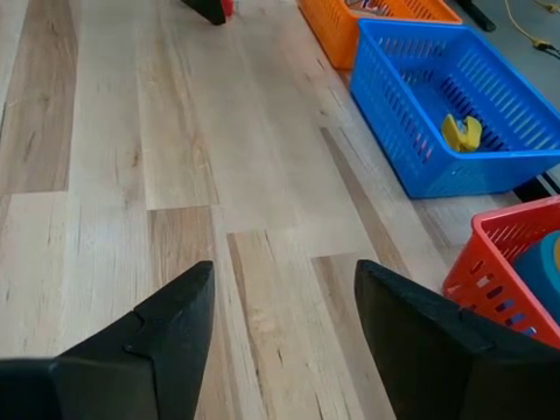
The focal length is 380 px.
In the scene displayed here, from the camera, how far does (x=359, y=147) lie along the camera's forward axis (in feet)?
0.971

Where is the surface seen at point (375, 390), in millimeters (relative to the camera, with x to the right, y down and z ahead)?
(46, 88, 187)

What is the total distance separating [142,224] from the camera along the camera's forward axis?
21.3cm

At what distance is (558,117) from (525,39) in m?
3.146

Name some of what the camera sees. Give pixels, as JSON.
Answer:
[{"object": "red basket", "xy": [510, 251]}]

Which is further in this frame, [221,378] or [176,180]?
[176,180]

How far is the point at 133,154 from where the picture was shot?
9.53 inches

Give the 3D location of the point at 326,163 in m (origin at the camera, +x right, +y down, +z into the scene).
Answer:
(0.033, -0.033, 0.277)

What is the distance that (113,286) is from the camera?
7.39 inches

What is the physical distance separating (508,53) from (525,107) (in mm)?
2814

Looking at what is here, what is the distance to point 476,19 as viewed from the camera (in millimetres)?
2798

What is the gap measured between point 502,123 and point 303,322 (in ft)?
0.756

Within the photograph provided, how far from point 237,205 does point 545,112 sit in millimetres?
226

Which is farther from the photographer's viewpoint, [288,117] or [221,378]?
[288,117]

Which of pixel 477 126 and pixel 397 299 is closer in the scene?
pixel 397 299

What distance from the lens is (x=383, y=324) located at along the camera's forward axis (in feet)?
0.291

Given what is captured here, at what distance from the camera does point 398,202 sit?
0.883 ft

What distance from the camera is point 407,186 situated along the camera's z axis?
27.2 cm
